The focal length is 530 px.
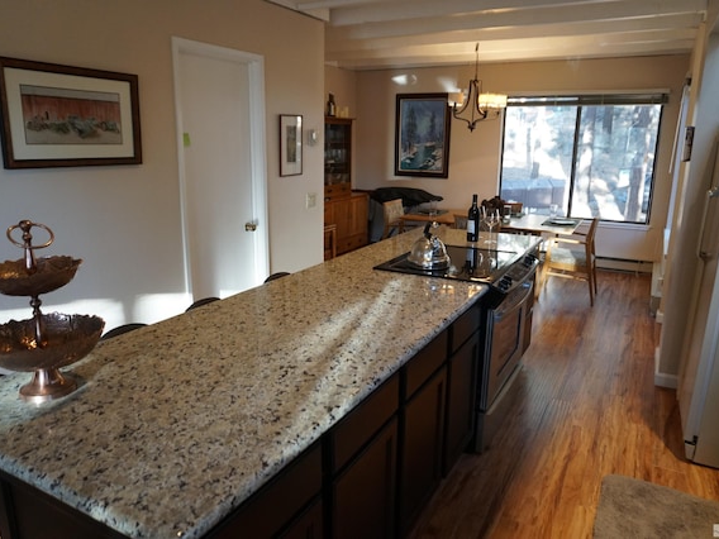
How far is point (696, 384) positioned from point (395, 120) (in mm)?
6015

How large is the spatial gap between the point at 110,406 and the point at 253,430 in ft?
1.30

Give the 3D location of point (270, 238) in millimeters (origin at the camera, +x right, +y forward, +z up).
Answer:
(-715, 4271, 249)

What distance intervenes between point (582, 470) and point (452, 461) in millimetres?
726

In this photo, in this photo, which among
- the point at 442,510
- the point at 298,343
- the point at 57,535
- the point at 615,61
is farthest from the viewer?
the point at 615,61

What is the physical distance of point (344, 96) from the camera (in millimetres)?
7829

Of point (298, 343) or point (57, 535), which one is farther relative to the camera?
point (298, 343)

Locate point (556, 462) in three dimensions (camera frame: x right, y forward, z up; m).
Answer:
(1.02, 2.75, -1.00)

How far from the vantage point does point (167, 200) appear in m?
3.34

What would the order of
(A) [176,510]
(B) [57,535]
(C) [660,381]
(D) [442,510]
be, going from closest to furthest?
1. (A) [176,510]
2. (B) [57,535]
3. (D) [442,510]
4. (C) [660,381]

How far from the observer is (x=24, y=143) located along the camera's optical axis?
257 cm

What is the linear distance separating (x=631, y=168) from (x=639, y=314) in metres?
2.35

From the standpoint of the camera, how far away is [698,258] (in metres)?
3.14

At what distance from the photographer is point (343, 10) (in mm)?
4617

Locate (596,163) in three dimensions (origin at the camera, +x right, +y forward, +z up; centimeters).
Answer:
(303, 680, 135)

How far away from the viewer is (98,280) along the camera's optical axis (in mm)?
2988

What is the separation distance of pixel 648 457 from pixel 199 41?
3598mm

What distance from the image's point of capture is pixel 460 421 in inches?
100

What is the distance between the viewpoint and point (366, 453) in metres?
1.60

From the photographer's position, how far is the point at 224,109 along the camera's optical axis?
3826 millimetres

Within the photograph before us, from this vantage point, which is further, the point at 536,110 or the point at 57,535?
the point at 536,110

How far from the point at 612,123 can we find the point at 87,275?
20.3 ft

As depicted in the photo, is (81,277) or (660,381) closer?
(81,277)
